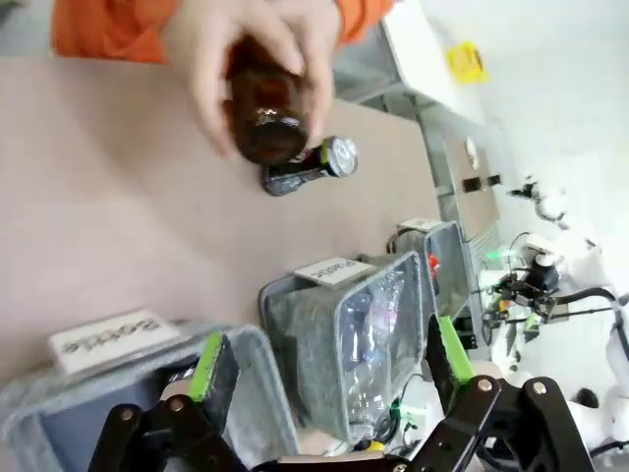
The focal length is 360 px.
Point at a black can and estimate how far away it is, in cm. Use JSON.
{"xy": [309, 166], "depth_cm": 44.7}
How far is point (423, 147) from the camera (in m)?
1.032
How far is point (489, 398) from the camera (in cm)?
8.5
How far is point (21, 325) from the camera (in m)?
0.233
